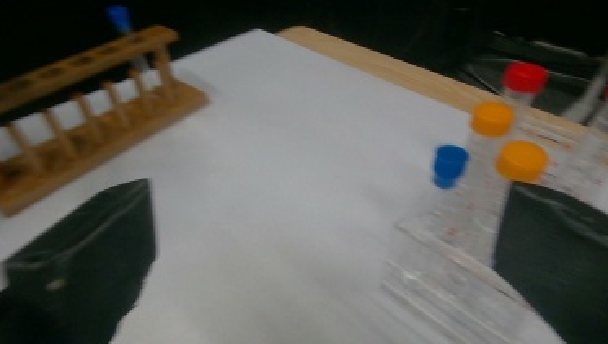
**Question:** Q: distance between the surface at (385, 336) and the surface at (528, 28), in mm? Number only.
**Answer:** 2178

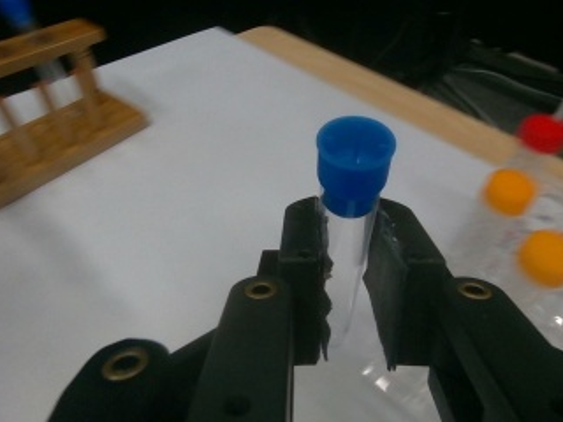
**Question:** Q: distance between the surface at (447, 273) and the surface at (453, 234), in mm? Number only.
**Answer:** 243

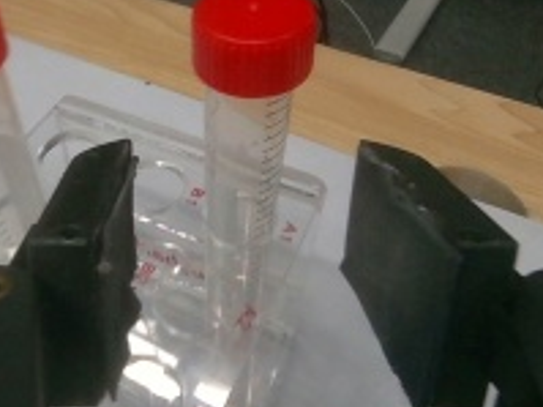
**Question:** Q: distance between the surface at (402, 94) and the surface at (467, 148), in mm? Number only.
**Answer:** 46

